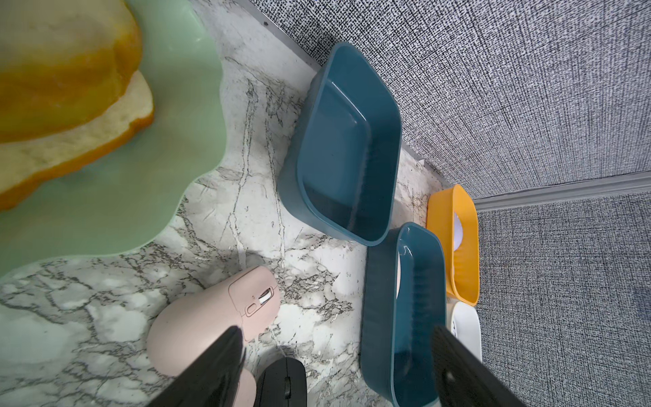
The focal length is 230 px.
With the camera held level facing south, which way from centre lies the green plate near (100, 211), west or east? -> East
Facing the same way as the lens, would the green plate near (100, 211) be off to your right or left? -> Left
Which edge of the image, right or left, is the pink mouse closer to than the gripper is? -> Left
